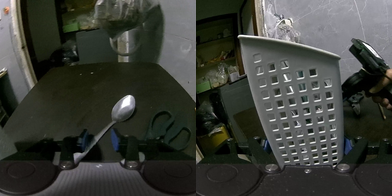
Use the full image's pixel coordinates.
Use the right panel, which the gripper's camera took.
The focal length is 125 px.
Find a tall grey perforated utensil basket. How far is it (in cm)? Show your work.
Position in the image: (299, 96)
Opposite edges: (254, 102), (341, 97)
Size in pixels = sqrt((341 - 254)**2 + (102 - 97)**2) = 87 px
Physical size ~ 6.7 cm
Distance from the camera = focal length * physical size / size in pixels = 125 * 6.7 / 87 = 9.6 cm
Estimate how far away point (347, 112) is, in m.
0.320
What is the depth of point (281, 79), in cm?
8.6
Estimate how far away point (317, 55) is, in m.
0.081
